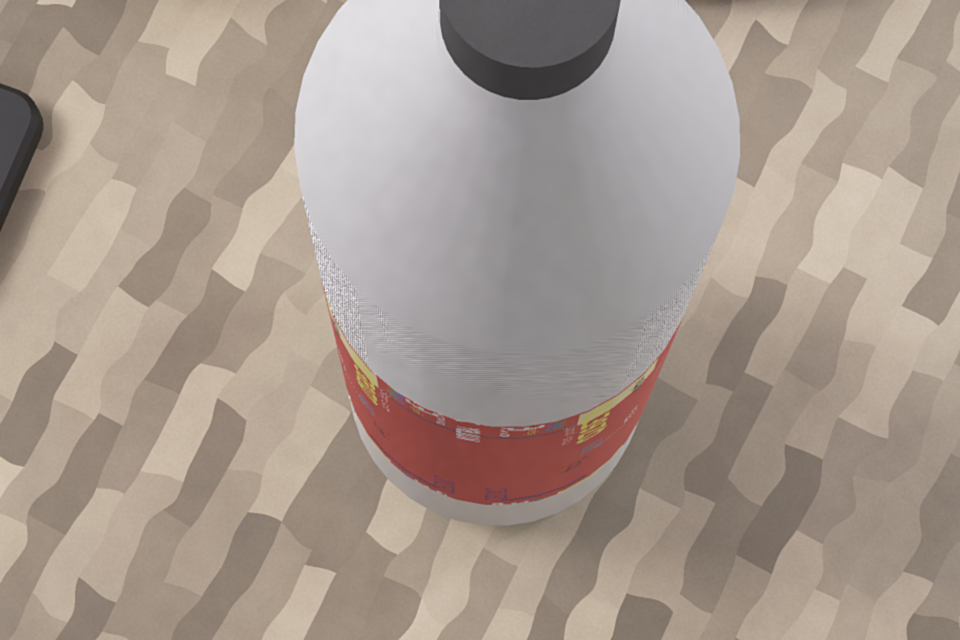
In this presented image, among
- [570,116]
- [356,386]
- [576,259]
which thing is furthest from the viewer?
[356,386]

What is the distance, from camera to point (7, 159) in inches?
26.07

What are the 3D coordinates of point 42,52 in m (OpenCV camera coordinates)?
(-0.136, -0.083, 0.683)

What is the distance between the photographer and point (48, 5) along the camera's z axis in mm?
687

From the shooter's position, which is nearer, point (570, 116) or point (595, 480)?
point (570, 116)

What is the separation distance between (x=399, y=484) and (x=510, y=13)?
303 millimetres

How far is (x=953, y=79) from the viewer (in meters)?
0.684

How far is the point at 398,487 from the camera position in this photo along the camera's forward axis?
0.650 metres

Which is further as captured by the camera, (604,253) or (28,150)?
(28,150)

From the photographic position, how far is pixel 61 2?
0.687 metres

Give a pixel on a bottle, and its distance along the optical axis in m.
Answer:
(510, 231), 0.399 m

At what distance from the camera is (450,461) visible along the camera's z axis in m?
0.555

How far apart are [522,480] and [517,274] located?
0.566 ft

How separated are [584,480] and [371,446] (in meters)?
0.062

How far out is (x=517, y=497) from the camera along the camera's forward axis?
1.966 feet

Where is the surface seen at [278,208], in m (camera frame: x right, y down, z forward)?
(-0.061, -0.034, 0.672)

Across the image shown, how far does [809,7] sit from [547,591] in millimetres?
201

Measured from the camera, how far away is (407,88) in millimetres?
392
